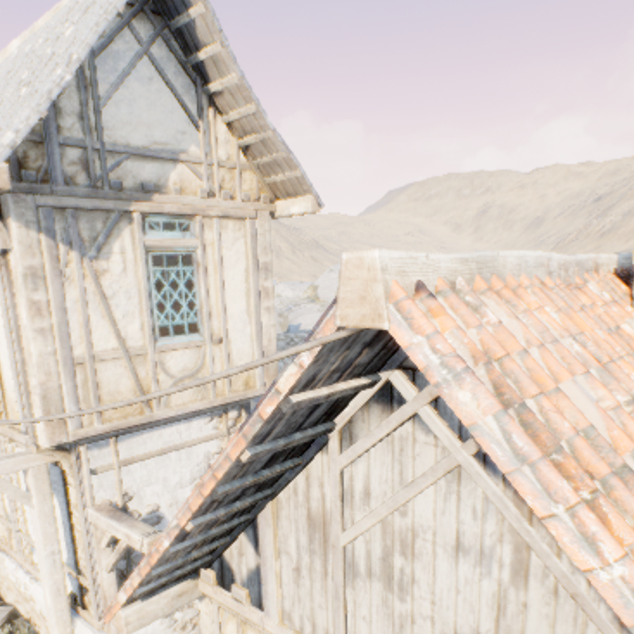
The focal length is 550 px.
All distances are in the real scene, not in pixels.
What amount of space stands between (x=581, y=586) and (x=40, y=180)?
6903 mm

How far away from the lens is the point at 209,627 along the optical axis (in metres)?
5.24

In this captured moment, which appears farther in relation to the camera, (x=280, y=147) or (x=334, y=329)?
(x=280, y=147)

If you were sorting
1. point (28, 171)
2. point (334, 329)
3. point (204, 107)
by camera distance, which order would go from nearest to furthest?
point (334, 329), point (28, 171), point (204, 107)

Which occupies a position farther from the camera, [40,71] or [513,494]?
[40,71]

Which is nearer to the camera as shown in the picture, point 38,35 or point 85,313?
point 85,313

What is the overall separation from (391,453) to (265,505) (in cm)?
137

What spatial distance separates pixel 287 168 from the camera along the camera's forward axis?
29.7 ft

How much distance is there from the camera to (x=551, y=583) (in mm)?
2767

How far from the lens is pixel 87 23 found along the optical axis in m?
6.69

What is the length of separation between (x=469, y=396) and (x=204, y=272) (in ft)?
22.2

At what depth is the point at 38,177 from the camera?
6833 millimetres

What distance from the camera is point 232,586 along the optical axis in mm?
4654

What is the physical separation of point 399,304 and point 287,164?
7065 mm

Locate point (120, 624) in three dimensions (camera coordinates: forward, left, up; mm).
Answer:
(4516, 1759, -2740)

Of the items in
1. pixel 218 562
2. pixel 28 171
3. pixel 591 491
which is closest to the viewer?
pixel 591 491

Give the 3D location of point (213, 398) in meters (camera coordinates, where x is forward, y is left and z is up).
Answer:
(8.54, 1.63, -1.31)

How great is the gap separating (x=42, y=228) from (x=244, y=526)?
4.42 meters

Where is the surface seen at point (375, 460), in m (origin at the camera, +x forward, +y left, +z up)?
(3.53, -0.38, -0.95)

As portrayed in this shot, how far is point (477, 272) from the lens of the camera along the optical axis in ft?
9.73

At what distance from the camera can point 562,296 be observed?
3.56 meters

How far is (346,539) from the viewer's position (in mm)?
3702

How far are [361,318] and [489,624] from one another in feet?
6.78
